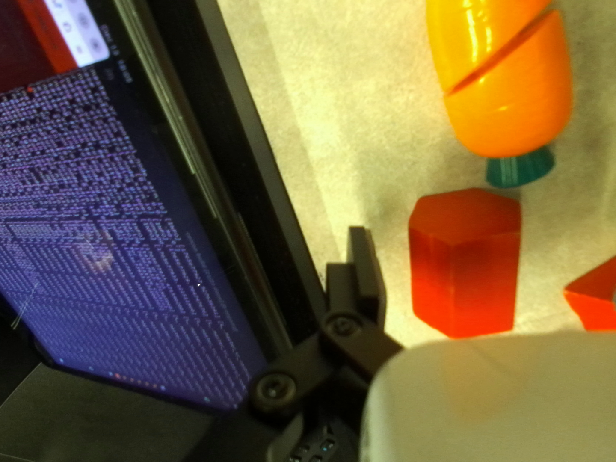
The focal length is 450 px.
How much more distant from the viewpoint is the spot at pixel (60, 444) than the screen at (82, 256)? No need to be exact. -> 11 inches.
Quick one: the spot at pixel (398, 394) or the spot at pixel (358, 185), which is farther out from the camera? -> The spot at pixel (358, 185).
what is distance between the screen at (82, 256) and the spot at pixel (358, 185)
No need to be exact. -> 5 inches.
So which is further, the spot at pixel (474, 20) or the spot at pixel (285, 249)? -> The spot at pixel (285, 249).
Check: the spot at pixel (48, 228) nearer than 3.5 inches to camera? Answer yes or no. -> No.
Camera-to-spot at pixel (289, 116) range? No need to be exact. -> 6 inches.
